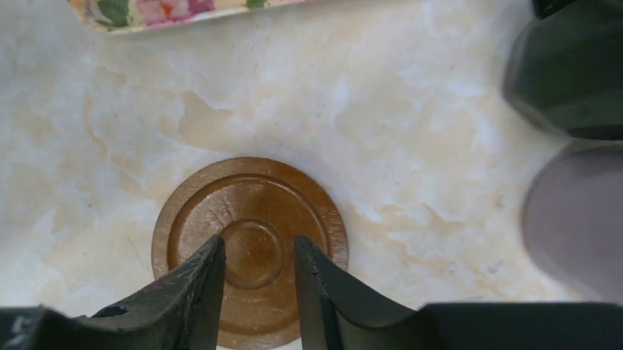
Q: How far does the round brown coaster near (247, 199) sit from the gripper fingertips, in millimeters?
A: 54 millimeters
